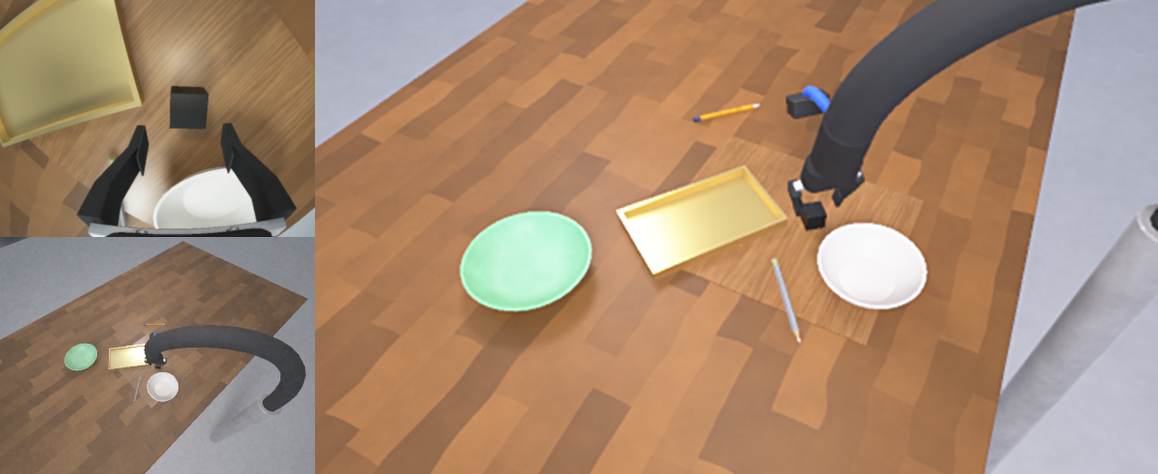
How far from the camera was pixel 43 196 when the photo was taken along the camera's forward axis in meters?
0.231

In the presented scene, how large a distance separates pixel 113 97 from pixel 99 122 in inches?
1.21

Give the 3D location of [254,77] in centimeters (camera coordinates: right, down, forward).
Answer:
(8.5, -3.7, 14.6)

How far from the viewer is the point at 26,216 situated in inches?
10.47

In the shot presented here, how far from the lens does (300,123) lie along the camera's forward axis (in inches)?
6.12

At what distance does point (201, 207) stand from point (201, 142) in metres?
0.087

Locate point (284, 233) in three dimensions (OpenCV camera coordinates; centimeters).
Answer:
(149.5, 144.7, 157.3)

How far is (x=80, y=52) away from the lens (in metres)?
0.151

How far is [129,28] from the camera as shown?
143mm

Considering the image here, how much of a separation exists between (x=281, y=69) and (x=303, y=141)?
0.093 metres

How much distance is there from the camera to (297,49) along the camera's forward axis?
130mm

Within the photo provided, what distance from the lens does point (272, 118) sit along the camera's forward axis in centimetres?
15.7

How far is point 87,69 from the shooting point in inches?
6.13

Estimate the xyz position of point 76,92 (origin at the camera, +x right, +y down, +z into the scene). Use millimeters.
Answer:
(-78, -24, 164)

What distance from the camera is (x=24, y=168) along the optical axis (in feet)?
0.710
